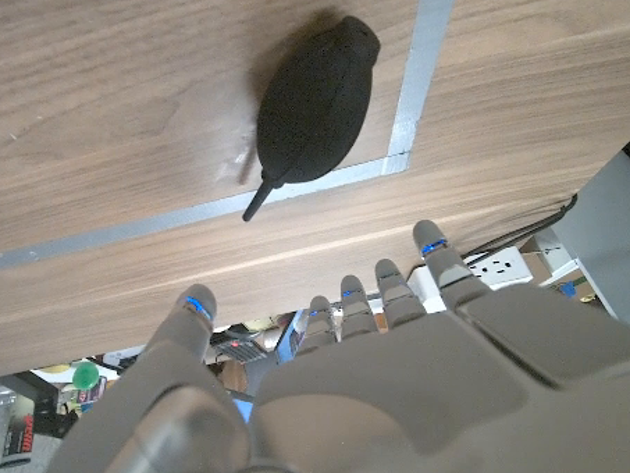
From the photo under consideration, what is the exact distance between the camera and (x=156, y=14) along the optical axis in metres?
0.14

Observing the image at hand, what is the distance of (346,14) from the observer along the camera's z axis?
6.37 inches

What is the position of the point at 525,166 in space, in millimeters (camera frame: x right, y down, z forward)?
(188, -57, 305)

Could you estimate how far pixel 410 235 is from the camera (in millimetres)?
364

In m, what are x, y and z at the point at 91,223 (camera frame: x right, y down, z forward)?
(-0.179, -0.009, 0.229)

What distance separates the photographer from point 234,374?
1586mm

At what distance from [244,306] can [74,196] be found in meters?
0.26

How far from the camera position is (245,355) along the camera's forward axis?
1.09 meters

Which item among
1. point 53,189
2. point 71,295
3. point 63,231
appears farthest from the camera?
point 71,295

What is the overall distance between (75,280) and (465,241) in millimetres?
444

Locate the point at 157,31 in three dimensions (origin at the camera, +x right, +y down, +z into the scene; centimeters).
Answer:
(-7.5, -8.9, 14.4)

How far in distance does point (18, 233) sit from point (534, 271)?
1669 mm

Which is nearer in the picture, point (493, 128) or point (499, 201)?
point (493, 128)

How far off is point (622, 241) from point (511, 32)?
1488mm

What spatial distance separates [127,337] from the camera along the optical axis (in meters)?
0.42

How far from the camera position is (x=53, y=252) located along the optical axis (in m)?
0.24

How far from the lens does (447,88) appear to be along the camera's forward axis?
0.21 meters

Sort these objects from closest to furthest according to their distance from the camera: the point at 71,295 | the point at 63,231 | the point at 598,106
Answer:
the point at 63,231
the point at 598,106
the point at 71,295

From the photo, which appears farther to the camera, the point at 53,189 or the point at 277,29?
the point at 53,189

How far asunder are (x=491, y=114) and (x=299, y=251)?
0.20 metres

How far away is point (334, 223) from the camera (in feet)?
1.01

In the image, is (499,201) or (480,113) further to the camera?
(499,201)

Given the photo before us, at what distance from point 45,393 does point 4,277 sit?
0.64 metres
